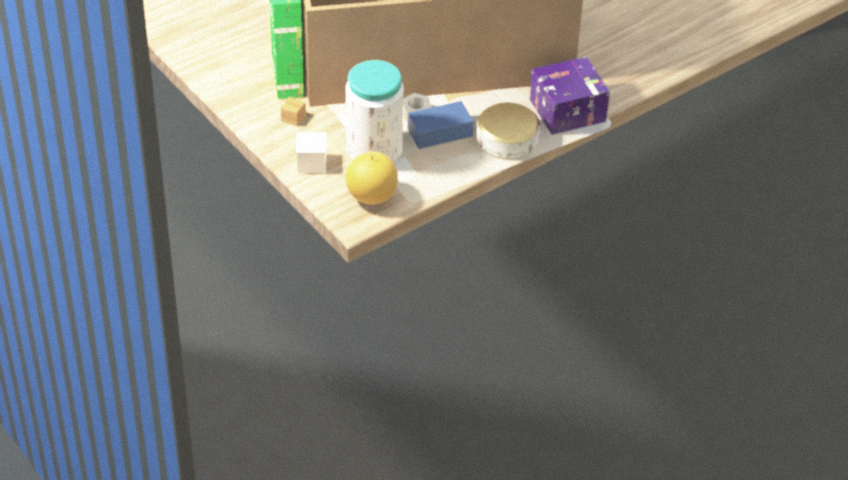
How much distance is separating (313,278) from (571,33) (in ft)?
3.56

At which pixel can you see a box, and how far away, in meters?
(569, 95), 2.514 meters

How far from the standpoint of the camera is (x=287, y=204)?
11.920ft

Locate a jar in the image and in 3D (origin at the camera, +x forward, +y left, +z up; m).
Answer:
(374, 110), at (2.409, 0.065, 0.170)

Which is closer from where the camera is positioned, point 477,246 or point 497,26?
point 497,26

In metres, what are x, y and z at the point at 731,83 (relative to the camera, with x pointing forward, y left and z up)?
(3.924, -0.656, 0.334)

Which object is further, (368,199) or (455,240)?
(455,240)

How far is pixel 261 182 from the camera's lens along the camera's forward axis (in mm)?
3676

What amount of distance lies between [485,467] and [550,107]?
2.894 feet

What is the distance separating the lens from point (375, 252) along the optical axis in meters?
3.54

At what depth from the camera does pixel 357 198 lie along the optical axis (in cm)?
241.5

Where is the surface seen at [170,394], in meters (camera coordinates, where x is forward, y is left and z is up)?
(2.323, 0.320, -0.195)

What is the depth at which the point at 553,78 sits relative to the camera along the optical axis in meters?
2.54

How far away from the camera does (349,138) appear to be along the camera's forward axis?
97.29 inches

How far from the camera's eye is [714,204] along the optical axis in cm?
366.1

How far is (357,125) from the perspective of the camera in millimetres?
2437

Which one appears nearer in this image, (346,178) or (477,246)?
(346,178)

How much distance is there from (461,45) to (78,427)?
83.4 cm

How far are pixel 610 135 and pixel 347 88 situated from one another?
1.46 meters
